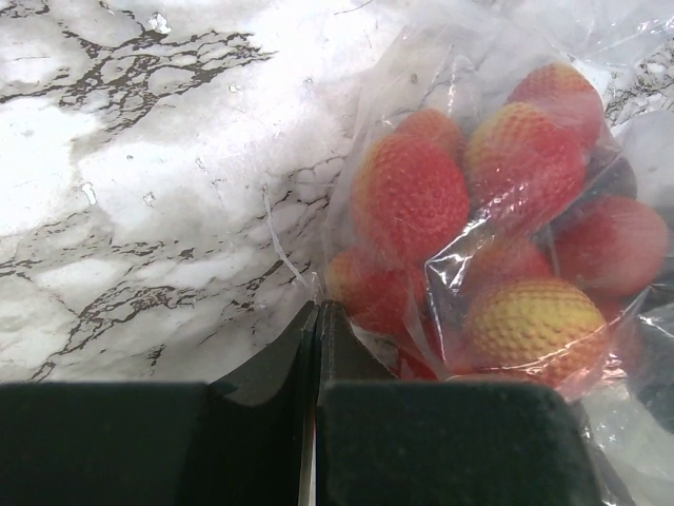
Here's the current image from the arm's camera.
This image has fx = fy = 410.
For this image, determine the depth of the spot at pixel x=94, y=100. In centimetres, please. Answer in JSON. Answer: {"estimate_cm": 12.7}
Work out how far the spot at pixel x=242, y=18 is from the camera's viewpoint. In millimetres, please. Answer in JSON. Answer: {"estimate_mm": 145}
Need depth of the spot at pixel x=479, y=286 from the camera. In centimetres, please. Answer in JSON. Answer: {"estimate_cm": 12.1}
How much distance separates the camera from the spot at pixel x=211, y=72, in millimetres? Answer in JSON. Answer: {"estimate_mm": 141}
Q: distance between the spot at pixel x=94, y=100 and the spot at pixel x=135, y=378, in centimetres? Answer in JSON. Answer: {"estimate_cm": 9.0}
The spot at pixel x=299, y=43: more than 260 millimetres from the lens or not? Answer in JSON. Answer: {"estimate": false}
